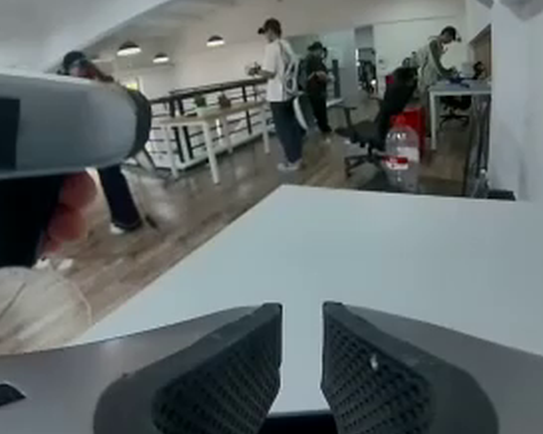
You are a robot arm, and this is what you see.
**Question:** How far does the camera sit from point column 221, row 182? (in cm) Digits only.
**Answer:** 329.1

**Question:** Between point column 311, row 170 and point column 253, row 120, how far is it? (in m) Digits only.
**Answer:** 1.858

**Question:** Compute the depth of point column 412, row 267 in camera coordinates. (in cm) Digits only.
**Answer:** 50.7

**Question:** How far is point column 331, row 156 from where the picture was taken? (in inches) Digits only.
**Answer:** 138.5

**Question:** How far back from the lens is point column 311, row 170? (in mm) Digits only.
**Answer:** 3226

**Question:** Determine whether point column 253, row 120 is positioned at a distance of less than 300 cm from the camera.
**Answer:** no

